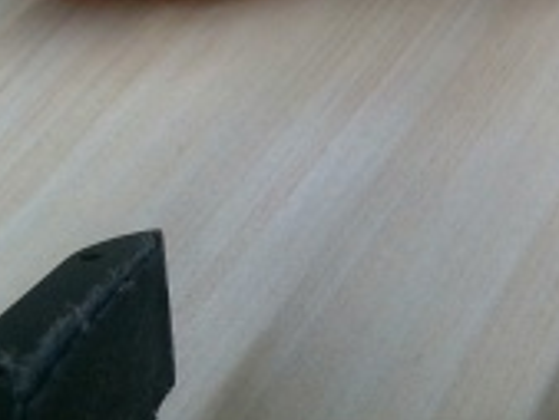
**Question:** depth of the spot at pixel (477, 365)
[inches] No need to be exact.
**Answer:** 4 in

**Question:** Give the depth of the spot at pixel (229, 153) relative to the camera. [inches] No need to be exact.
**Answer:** 5 in

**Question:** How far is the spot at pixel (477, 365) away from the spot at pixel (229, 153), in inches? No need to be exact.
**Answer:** 2 in

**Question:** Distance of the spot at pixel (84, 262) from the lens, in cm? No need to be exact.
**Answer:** 9 cm

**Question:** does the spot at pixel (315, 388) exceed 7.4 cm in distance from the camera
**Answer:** Yes

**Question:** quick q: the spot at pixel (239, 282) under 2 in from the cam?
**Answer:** No

